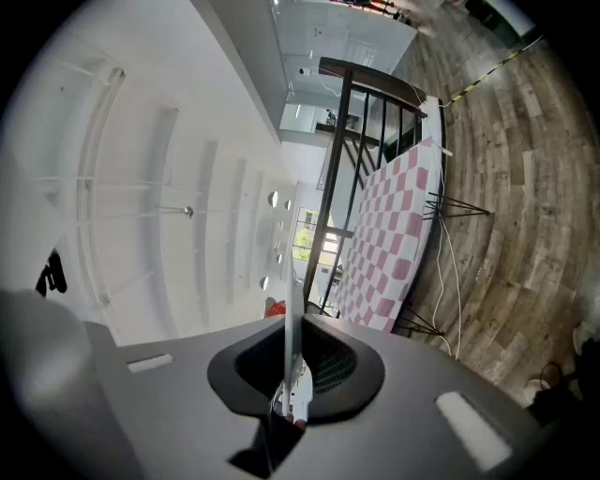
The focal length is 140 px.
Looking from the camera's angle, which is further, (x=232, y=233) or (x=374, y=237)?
(x=232, y=233)

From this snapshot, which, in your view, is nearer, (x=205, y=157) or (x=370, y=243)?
(x=370, y=243)

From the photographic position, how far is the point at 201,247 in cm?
318.4

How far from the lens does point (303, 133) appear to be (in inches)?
123.00

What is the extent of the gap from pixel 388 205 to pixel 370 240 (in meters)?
0.212

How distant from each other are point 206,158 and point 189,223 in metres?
1.586

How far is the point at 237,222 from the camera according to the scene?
177.63 inches

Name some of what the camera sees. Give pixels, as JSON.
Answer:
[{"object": "plate", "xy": [292, 329]}, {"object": "table", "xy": [394, 235]}]

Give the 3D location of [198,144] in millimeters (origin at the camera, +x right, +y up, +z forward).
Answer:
(-2206, 2094, 2291)

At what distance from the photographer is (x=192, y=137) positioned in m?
2.057

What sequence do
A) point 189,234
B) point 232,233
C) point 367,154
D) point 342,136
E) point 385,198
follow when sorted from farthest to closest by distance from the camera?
point 232,233
point 189,234
point 367,154
point 342,136
point 385,198

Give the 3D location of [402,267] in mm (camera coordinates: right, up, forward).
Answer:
(398, -99, 484)

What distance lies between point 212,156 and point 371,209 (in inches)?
145.93

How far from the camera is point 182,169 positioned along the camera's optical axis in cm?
213.2

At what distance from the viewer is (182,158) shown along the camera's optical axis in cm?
204.2

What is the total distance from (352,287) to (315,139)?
3.706 m

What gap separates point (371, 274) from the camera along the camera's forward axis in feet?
2.181

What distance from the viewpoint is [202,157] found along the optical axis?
257.9 centimetres
